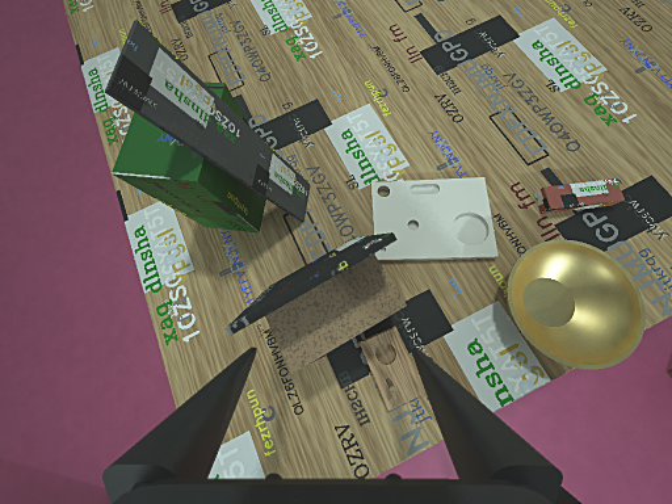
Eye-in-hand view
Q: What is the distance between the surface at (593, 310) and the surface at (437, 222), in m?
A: 0.165 metres
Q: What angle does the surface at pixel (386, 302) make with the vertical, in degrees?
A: 90°
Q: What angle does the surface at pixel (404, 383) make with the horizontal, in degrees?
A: 0°
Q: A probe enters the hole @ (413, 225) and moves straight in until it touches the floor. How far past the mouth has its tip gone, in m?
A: 0.006 metres
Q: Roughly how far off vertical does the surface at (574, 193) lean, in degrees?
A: 90°
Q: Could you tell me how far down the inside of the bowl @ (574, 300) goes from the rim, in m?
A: 0.029 metres
